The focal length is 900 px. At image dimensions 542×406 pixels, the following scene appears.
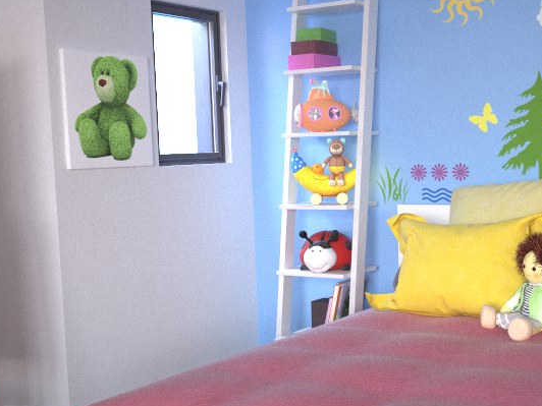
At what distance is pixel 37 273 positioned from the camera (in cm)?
347

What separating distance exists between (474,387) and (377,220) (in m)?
1.88

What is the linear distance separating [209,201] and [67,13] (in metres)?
1.07

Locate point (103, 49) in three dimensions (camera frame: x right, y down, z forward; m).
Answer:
(-0.64, -0.59, 3.57)

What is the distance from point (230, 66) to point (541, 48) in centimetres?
143

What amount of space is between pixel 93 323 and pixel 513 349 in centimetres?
172

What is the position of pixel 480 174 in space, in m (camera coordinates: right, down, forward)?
(0.86, -0.12, 3.68)

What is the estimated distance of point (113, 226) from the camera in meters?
3.61

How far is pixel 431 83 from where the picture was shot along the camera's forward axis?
149 inches

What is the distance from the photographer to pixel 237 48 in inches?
168

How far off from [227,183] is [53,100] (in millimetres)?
1060

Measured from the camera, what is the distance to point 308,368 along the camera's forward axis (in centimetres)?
243

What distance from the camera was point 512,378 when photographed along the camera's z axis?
2.19m

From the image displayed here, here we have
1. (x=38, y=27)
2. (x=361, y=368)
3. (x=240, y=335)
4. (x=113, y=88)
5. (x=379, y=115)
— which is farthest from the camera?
(x=240, y=335)

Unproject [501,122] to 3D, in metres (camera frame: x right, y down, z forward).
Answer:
(0.93, -0.33, 3.62)

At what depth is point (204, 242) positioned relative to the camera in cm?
407

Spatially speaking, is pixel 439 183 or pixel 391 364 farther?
pixel 439 183

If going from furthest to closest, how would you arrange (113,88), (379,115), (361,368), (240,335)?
(240,335) > (379,115) > (113,88) > (361,368)

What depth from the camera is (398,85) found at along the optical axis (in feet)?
12.7

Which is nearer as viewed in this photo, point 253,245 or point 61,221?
point 61,221

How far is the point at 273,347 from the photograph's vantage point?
274 centimetres

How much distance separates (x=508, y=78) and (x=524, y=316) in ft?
3.91

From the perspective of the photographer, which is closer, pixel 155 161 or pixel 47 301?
pixel 47 301
